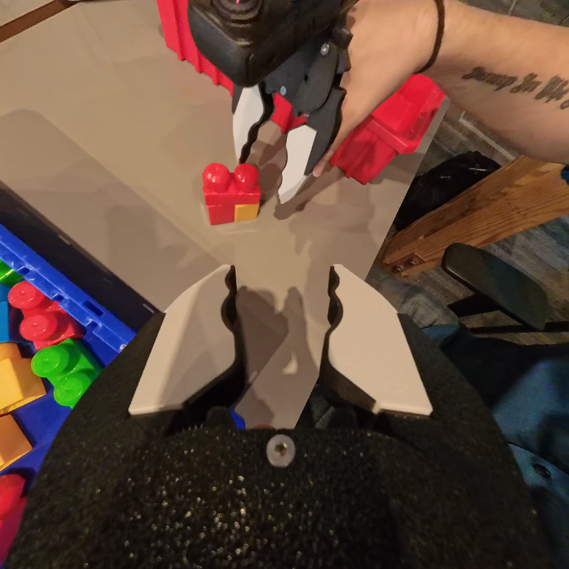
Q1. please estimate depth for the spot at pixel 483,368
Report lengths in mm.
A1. 367 mm

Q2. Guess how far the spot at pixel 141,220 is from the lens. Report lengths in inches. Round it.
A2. 12 in

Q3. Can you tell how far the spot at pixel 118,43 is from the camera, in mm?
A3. 355 mm

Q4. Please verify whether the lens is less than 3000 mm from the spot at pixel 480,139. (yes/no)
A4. yes

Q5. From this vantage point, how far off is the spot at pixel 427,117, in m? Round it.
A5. 0.32 m

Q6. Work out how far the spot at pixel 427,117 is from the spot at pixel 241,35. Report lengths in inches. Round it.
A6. 13 in

